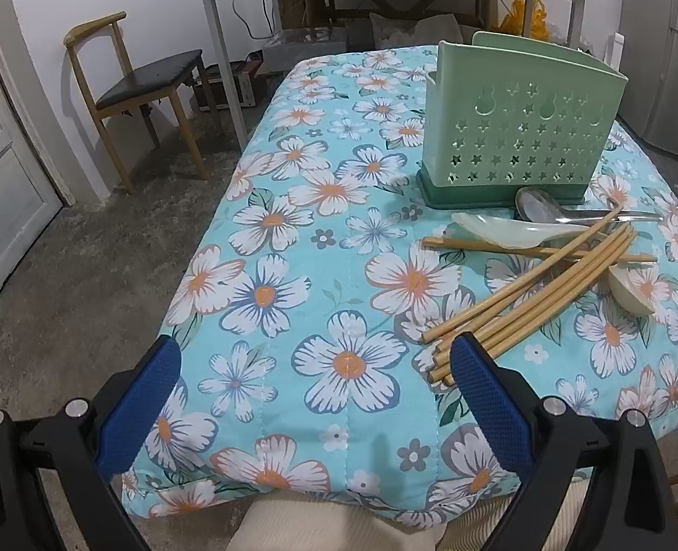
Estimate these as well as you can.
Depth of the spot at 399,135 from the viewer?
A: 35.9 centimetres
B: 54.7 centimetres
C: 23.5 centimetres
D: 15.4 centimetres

A

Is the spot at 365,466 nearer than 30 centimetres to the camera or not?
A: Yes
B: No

A

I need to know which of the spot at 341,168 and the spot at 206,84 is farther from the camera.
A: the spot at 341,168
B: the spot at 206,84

B

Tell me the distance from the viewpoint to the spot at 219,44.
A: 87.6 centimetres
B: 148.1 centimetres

A

